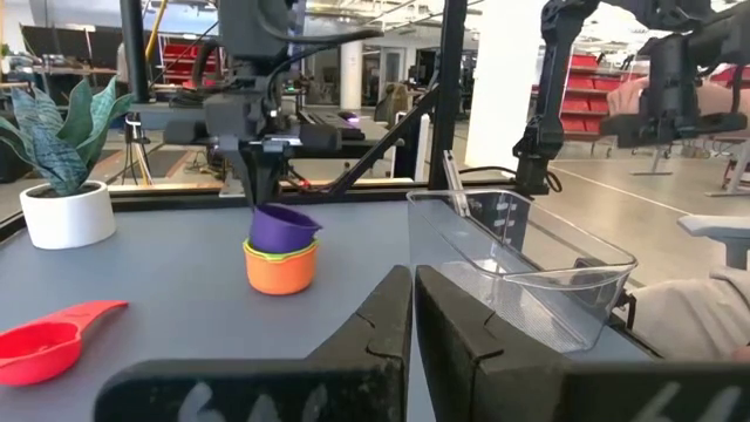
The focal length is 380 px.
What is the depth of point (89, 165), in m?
0.53
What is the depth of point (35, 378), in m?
0.29
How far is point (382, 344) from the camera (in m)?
0.06
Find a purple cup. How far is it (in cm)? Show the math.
Position in the image: (284, 229)
Edge pixels: (251, 225), (313, 235)
Apparent span = sqrt((313 - 251)^2 + (235 - 225)^2) = 63 px
Physical span: about 6.9 cm
Depth = focal length * physical span / apparent span = 380 * 6.9 / 63 = 41.6 cm
